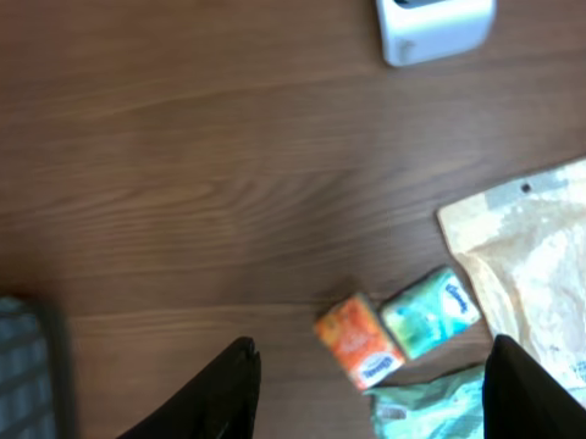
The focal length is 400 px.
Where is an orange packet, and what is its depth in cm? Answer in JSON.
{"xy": [349, 329], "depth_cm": 35.1}
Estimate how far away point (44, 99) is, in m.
0.40
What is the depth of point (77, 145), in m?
0.40
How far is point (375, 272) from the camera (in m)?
0.38
